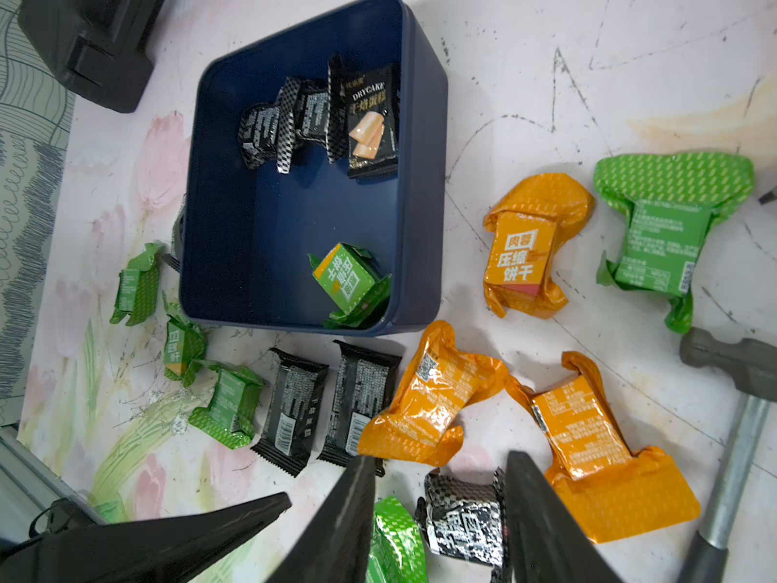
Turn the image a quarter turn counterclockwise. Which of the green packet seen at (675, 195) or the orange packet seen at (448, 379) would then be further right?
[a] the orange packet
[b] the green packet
[a] the orange packet
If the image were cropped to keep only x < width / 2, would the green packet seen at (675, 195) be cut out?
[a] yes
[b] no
[a] yes
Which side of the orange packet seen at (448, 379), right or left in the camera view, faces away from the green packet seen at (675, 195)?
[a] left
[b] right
[a] left
